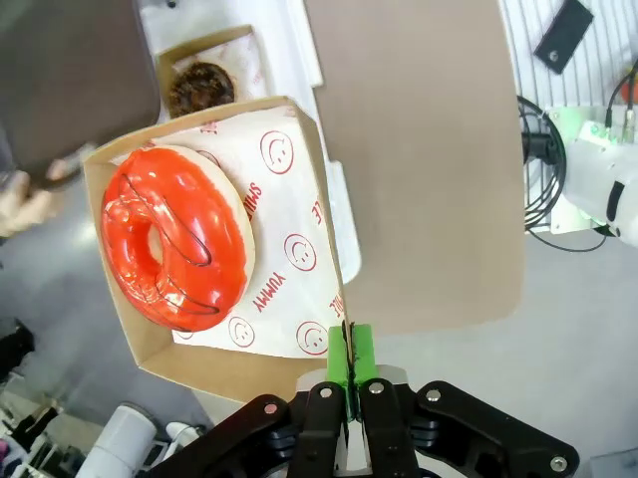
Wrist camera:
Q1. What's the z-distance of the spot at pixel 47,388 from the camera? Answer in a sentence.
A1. From the viewpoint of this photo, the spot at pixel 47,388 is 112.8in away.

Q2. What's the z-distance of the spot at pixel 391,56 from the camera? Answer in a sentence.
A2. From the viewpoint of this photo, the spot at pixel 391,56 is 15.6in away.

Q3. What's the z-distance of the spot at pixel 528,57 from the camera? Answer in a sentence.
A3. From the viewpoint of this photo, the spot at pixel 528,57 is 18.6in away.

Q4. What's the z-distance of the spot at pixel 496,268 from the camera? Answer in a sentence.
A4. From the viewpoint of this photo, the spot at pixel 496,268 is 19.8in away.

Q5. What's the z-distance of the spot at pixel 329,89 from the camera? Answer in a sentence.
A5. From the viewpoint of this photo, the spot at pixel 329,89 is 16.8in away.

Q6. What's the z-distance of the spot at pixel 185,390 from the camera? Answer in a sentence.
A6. From the viewpoint of this photo, the spot at pixel 185,390 is 87.1in away.

